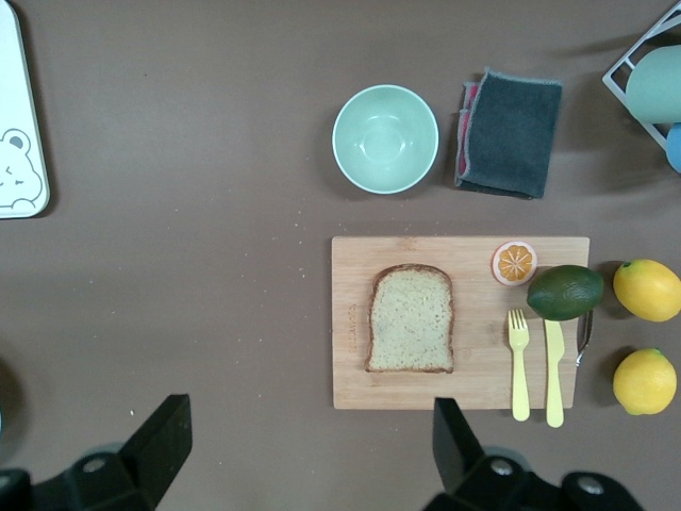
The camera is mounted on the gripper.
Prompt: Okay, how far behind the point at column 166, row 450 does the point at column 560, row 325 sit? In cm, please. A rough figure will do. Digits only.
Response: 41

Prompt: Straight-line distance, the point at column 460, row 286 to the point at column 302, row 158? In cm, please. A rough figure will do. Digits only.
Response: 26

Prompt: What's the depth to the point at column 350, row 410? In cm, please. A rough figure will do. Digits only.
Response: 58

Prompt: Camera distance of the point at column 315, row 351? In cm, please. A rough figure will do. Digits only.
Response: 57

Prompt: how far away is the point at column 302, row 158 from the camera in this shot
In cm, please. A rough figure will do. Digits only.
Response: 52

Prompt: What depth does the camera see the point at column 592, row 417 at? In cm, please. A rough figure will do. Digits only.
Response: 58

